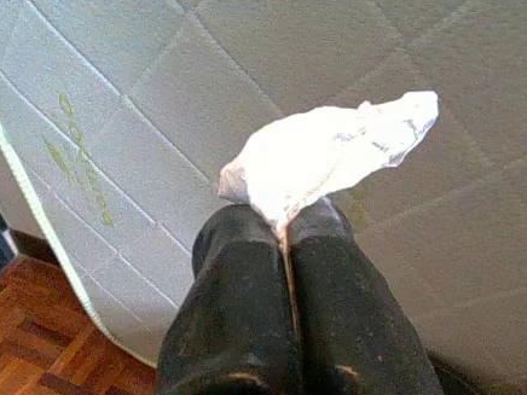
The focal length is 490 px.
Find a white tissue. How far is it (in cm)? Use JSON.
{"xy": [307, 156], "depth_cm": 9.1}
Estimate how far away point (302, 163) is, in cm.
9.0
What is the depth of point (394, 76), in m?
0.29
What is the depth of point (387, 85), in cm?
29.5
